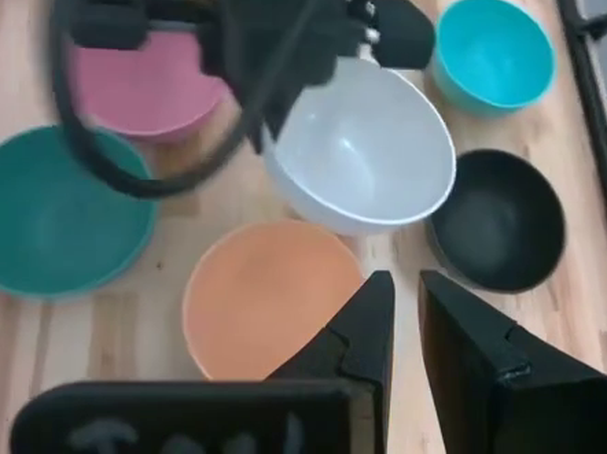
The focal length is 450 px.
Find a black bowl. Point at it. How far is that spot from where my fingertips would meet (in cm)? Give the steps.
Where the fingertips would meet: at (404, 285), depth ≈ 10.9 cm
Black bowl: at (495, 228), depth ≈ 49.9 cm
Forward = object depth - fingertip depth = 49.9 - 10.9 = 39.0 cm
Right of the fingertips ≈ 14.0 cm
Down from the fingertips ≈ 0.2 cm
Straight-line distance = sqrt(forward^2 + right^2 + down^2) = sqrt(39.0^2 + 14.0^2 + 0.2^2) = 41.4 cm
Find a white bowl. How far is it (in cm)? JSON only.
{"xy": [361, 152], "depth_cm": 36.8}
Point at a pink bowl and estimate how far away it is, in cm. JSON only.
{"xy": [150, 98], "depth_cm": 47.4}
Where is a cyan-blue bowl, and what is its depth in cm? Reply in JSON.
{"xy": [495, 54], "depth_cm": 56.5}
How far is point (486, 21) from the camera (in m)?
0.55
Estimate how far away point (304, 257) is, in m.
0.44
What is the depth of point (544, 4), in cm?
65.1
